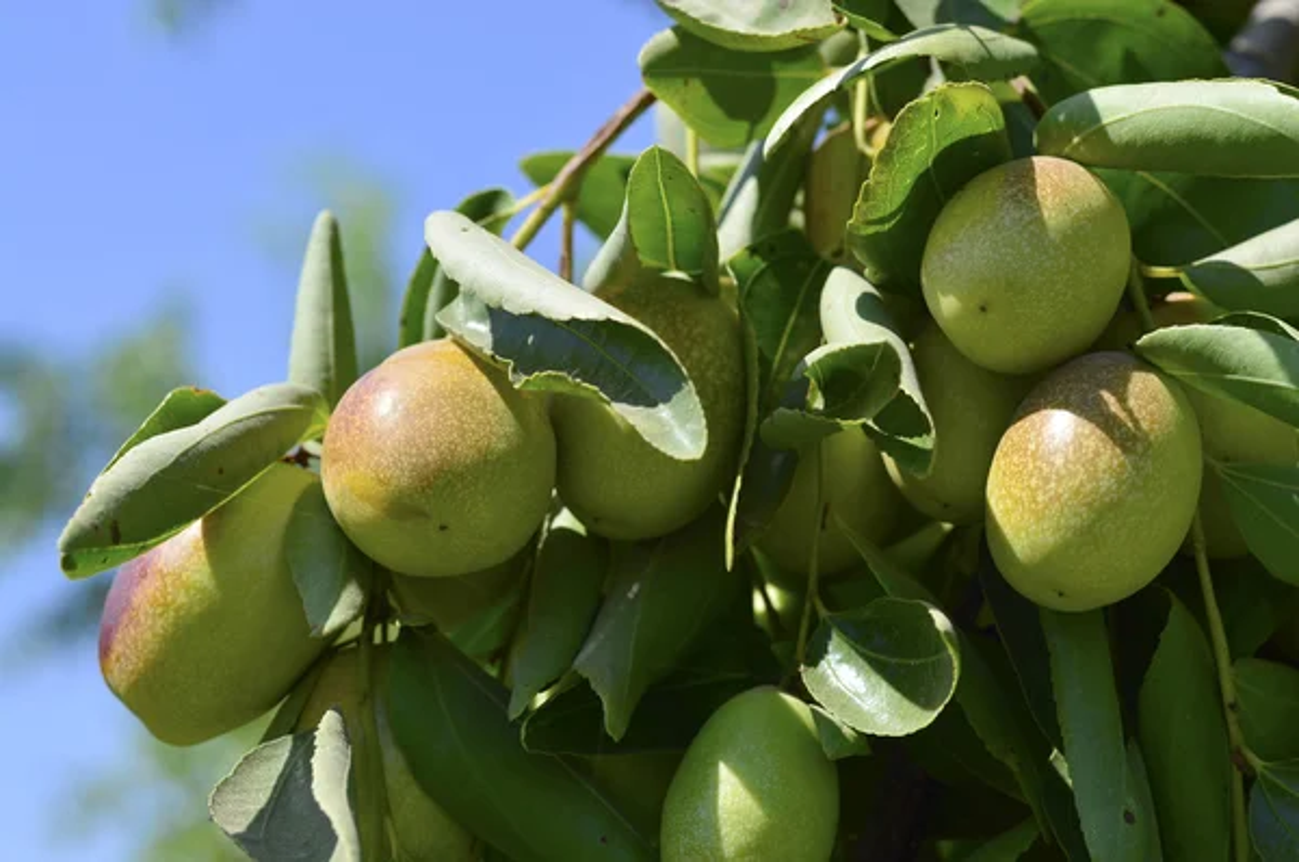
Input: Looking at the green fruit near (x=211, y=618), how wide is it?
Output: 2.8 centimeters
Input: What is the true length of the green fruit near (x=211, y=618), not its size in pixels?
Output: 4.1 centimeters
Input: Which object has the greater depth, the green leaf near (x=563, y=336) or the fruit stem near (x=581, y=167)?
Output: The fruit stem
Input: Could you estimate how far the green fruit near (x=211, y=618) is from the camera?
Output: 33.1 centimeters
